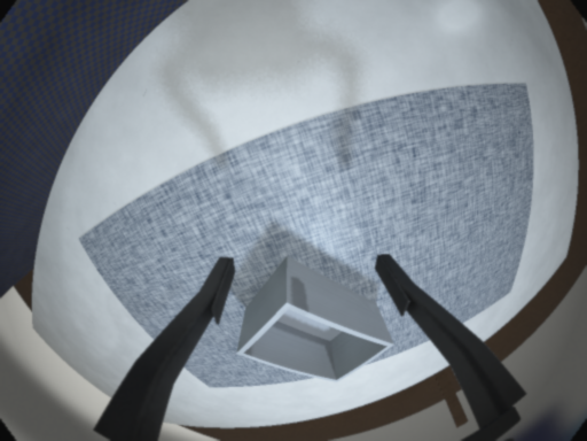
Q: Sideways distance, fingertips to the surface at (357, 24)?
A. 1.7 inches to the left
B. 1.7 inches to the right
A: B. 1.7 inches to the right
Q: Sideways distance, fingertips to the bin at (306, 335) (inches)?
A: 0.4 inches to the right
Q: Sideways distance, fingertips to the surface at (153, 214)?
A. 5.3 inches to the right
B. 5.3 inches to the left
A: B. 5.3 inches to the left
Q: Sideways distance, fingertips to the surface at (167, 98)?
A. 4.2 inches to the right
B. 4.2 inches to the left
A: B. 4.2 inches to the left
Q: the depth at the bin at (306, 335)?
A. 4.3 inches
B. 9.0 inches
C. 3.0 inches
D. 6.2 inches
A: B. 9.0 inches
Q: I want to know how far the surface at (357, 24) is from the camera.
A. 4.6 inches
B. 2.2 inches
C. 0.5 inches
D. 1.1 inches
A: A. 4.6 inches
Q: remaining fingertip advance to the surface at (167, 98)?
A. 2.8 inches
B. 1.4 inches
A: A. 2.8 inches
